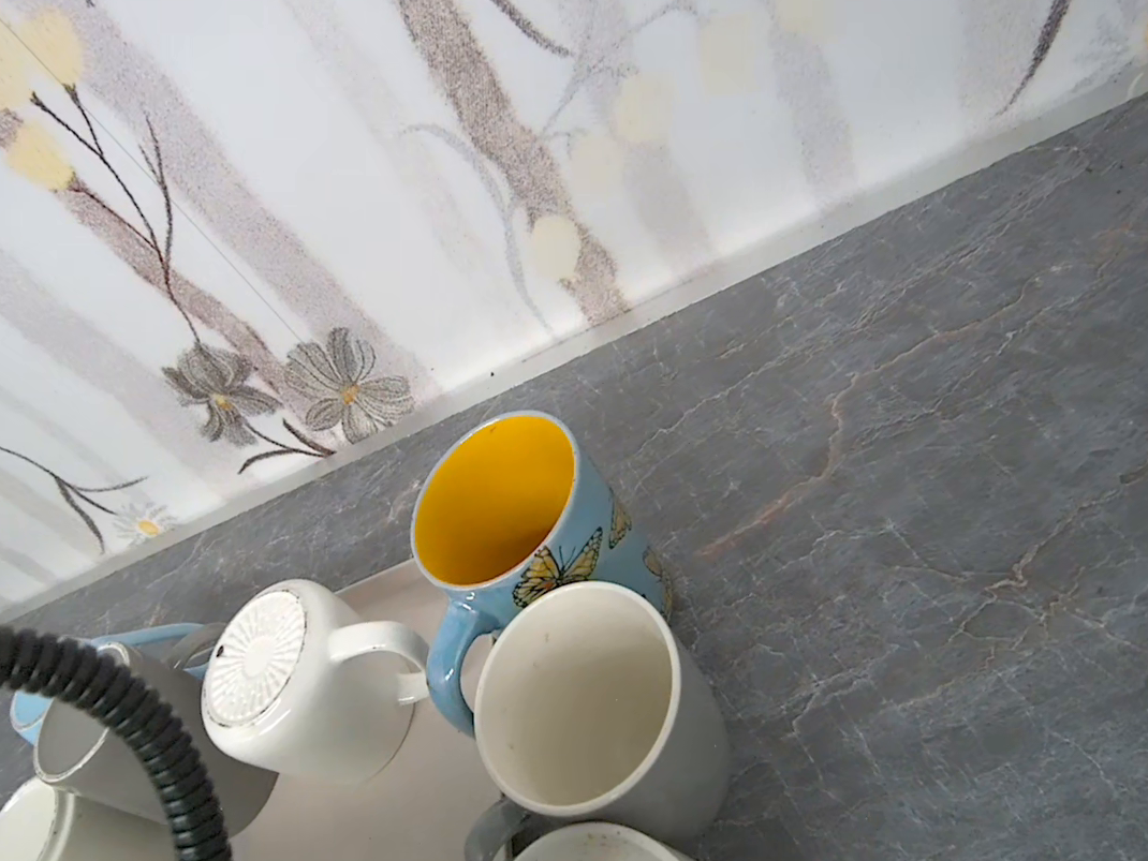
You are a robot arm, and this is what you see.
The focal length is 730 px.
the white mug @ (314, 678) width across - 115 millimeters
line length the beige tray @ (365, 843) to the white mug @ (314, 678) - 102 millimeters
